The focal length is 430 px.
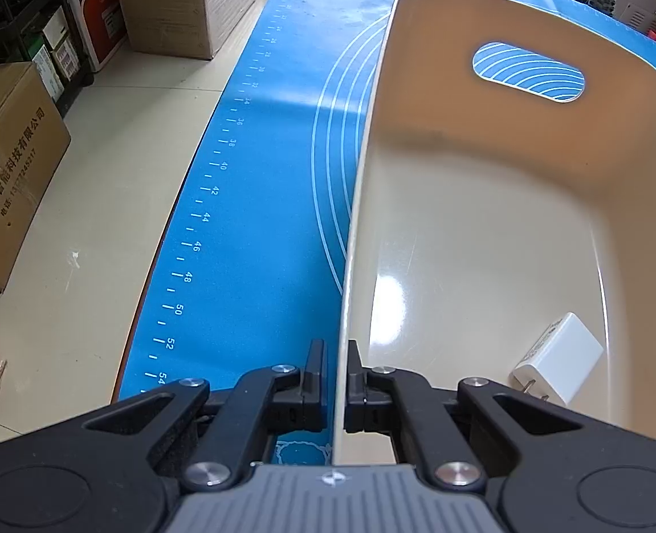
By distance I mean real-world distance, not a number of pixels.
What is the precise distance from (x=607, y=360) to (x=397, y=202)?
0.568ft

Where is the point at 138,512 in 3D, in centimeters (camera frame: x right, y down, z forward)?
(-2.6, 3.4, 4.7)

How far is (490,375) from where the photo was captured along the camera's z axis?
219 millimetres

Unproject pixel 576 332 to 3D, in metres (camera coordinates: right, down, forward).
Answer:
(0.141, 0.039, 0.210)

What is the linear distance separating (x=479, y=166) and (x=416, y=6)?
4.90 inches

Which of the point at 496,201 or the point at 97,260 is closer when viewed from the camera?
the point at 496,201

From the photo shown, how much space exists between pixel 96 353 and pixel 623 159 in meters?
0.752

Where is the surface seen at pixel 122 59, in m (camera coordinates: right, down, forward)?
(-0.543, -0.534, 0.922)

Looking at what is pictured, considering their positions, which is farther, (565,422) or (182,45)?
(182,45)

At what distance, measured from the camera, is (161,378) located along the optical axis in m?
0.205

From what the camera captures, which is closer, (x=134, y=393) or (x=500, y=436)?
(x=500, y=436)

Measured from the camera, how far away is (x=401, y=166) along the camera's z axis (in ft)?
0.888

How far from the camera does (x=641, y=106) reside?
0.681 ft

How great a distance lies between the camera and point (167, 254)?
0.236 meters

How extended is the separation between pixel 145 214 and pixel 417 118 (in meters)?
0.632

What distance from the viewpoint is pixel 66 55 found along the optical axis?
75.1cm

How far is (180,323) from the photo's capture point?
0.720ft

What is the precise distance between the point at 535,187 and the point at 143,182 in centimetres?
72.8

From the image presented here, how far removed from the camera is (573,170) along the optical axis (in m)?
0.272

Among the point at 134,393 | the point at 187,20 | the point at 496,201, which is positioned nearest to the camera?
the point at 134,393

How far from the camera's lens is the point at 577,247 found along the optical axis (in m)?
0.261

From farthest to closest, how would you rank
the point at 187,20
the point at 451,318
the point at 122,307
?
the point at 187,20, the point at 122,307, the point at 451,318
